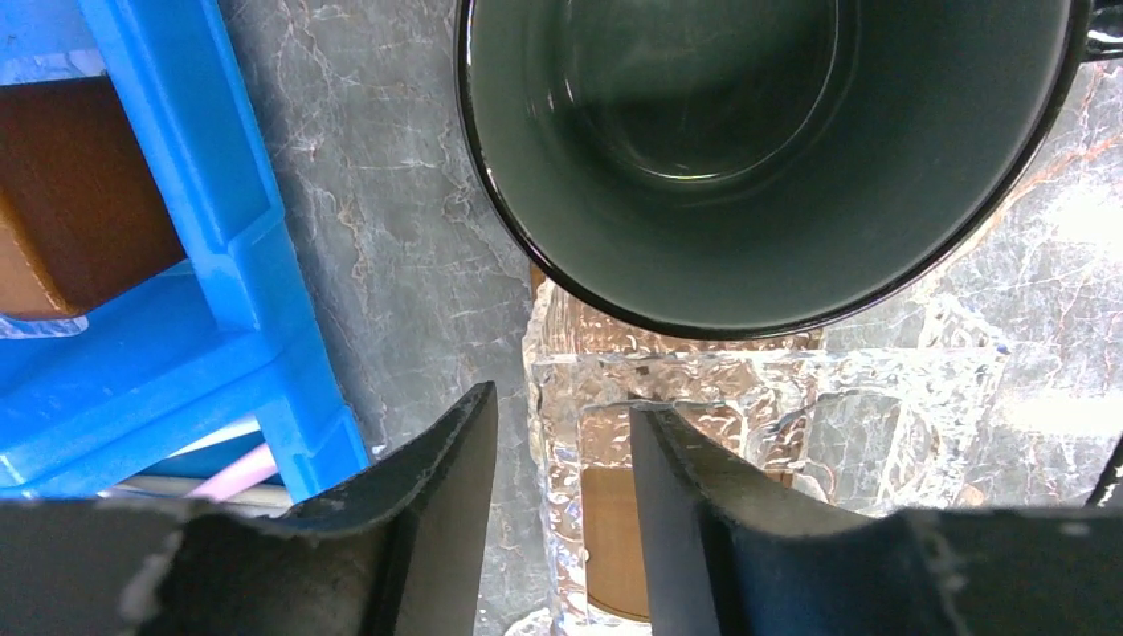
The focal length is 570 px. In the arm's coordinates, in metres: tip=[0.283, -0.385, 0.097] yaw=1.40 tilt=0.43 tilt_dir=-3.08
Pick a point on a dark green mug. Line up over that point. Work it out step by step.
Dark green mug: pixel (742, 155)
Going straight down, the gripper lands at: (587, 271)
Error right in the image ≈ 0.048 m
Error up in the image ≈ 0.050 m
Image right, in the arm's axes = (cos(yaw), sin(yaw)) = (cos(1.40), sin(1.40)) = (0.170, 0.985)
Image up, in the arm's axes = (-sin(yaw), cos(yaw)) = (-0.985, 0.170)
Move = error right × image right + error up × image up = 0.048 × (0.170, 0.985) + 0.050 × (-0.985, 0.170) = (-0.041, 0.056) m
New position = tip + move = (0.283, -0.385) + (-0.041, 0.056) = (0.242, -0.329) m
Distance to move = √((-0.041)² + 0.056²) = 0.069 m
Already lined up (within 0.02 m)? 0.069 ≥ 0.02, so no
